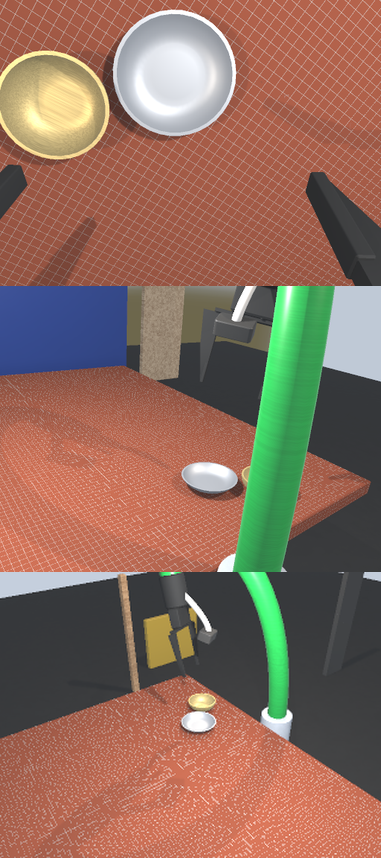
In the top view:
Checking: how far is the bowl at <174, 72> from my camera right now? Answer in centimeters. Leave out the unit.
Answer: 25.4
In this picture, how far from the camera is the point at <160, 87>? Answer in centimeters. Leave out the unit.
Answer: 25.7
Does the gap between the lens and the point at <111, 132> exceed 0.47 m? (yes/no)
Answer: No.
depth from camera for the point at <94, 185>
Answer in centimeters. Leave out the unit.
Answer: 28.0
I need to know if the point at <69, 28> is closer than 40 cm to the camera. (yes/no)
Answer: Yes.
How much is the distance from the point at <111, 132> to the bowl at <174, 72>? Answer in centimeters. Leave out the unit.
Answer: 7.8
